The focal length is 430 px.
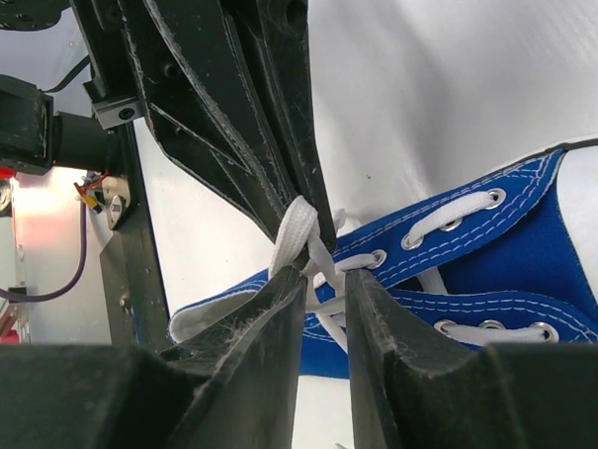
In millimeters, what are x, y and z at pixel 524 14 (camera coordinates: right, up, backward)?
(102, 95, -184)

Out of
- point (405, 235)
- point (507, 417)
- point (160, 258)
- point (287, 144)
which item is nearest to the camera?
point (507, 417)

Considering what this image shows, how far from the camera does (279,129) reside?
0.138m

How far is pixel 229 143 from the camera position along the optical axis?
149mm

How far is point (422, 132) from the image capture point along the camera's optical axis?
220 millimetres

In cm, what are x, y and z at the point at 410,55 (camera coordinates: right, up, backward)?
(6.1, 9.2, -22.8)

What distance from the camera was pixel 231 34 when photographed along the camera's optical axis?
0.124 m

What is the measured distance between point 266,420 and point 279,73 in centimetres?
9.8

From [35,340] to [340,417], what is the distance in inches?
28.39

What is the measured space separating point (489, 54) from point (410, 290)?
119 millimetres

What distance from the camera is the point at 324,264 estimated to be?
5.92 inches

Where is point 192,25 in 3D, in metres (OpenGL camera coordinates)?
(-0.029, 0.054, -0.117)

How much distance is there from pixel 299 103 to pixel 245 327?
7.7 centimetres

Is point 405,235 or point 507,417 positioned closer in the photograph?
point 507,417

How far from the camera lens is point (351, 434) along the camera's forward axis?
24.0 cm

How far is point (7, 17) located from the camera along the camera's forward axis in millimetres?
217

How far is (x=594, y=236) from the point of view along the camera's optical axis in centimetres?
12.7

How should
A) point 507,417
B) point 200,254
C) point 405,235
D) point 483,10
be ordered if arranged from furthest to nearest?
point 200,254
point 483,10
point 405,235
point 507,417

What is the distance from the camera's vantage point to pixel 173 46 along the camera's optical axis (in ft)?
0.386

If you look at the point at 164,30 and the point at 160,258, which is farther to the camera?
the point at 160,258

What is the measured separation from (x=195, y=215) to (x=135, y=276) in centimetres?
13.1

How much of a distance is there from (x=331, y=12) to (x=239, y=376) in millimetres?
268

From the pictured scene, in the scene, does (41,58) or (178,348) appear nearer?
(178,348)
